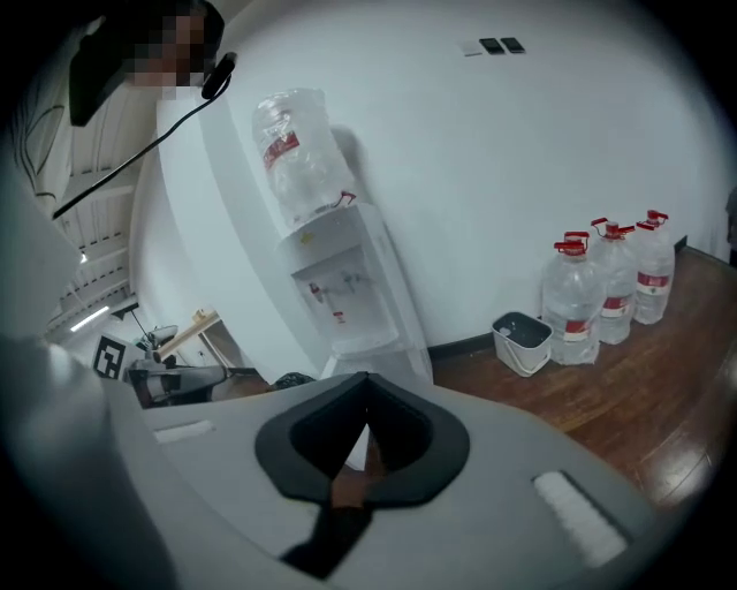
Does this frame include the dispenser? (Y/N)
Y
